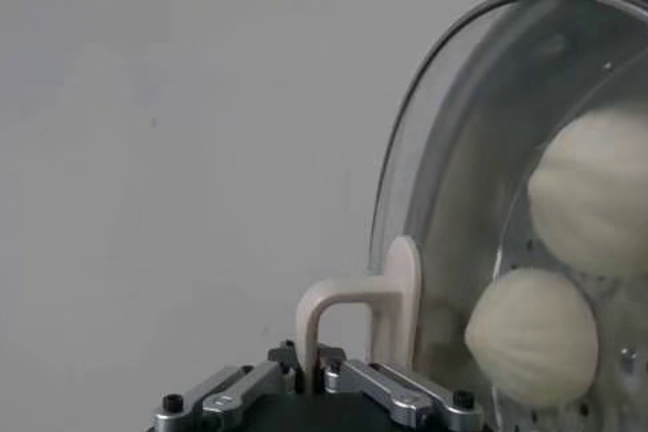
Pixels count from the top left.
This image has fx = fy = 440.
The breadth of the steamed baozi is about 70 millimeters.
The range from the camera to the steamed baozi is 232 millimeters.
